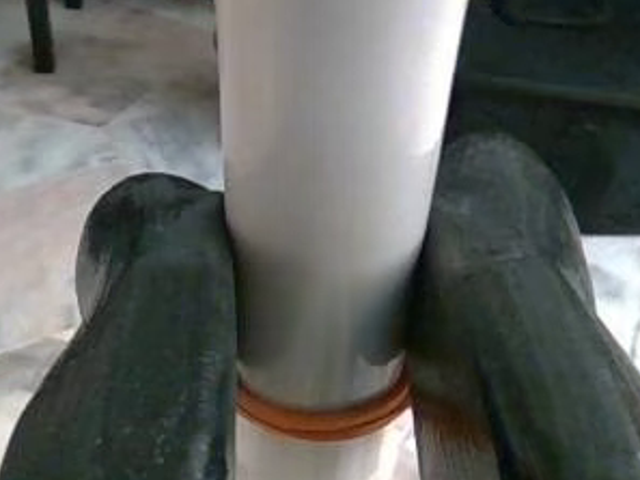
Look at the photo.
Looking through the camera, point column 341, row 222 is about 79 millimeters away.
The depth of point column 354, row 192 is 77 millimeters.
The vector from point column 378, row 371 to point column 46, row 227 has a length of 1150 millimeters.
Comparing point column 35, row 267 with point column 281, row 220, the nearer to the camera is point column 281, row 220.
